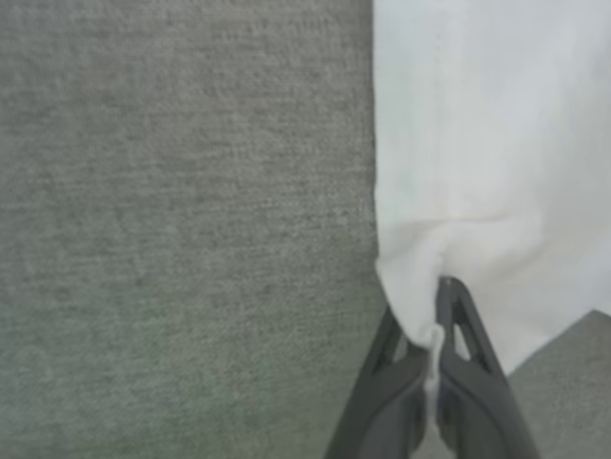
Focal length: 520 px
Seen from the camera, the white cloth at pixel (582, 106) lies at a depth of 10.4 cm.
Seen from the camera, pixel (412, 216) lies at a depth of 10.6 cm.
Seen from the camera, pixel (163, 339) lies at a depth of 10.7 cm.
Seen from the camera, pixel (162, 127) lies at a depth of 9.9 cm.
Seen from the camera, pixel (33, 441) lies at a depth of 10.9 cm.
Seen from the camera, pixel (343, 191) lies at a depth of 10.6 cm.
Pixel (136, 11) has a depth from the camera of 9.5 cm.
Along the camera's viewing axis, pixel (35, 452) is 10.9 cm out.
